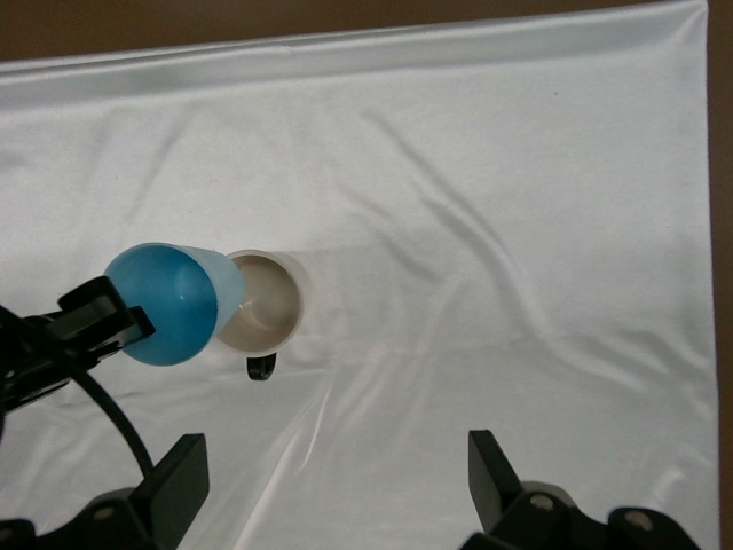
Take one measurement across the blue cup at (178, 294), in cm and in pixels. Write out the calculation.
Real size ≈ 8.0 cm
Endpoints: (166, 244), (193, 355)
Size in pixels = sqrt((193 - 166)^2 + (355 - 244)^2) = 114 px
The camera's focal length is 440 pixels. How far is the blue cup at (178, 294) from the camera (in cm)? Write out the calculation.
Distance = focal length * real size / size in pixels = 440 * 8.0 / 114 = 30.9 cm
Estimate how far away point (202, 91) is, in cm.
45.9
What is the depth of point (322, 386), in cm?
48.3
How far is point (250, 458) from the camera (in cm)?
49.3
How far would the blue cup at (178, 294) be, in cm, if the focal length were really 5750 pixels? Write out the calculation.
Distance = focal length * real size / size in pixels = 5750 * 8.0 / 114 = 403.5 cm
